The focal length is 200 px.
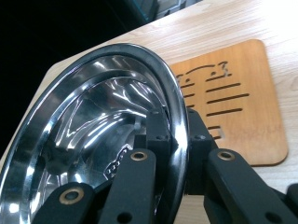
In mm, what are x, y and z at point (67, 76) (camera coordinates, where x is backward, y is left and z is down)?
(-144, 57, -25)

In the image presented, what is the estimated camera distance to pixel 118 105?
0.484 feet

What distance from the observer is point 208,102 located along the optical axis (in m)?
0.21

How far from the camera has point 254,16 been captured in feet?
0.79

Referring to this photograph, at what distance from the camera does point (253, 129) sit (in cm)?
17.4

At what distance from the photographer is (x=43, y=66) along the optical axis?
120.6 centimetres

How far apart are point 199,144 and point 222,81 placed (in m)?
0.16

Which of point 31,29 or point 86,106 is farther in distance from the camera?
point 31,29

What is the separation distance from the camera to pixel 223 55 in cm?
23.4

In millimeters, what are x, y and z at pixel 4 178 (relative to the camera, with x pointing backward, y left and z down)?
(-123, 87, 40)

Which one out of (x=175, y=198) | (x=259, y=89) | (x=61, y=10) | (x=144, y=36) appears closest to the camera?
(x=175, y=198)

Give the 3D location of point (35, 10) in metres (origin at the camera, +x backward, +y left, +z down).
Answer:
(-1.121, 0.622, -0.557)

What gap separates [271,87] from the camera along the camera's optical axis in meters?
0.18

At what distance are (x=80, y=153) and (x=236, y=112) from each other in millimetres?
144

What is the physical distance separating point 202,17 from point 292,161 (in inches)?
9.09

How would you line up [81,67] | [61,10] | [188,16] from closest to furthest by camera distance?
[81,67]
[188,16]
[61,10]

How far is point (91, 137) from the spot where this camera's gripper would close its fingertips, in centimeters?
7.2

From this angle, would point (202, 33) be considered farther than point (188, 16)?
No

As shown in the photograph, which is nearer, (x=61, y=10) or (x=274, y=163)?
(x=274, y=163)

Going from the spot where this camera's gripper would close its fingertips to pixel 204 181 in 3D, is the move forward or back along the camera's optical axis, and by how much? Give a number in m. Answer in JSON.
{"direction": "back", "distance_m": 0.038}

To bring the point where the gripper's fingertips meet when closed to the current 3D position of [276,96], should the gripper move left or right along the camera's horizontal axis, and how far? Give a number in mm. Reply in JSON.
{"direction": "right", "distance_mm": 102}

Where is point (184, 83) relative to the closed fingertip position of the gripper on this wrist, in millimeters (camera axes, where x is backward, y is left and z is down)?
(-133, -32, -41)

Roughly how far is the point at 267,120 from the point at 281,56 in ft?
0.24

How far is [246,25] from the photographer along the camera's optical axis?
0.24 meters

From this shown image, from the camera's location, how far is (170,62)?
28.4cm

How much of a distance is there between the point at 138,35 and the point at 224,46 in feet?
0.59

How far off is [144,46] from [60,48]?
1133mm
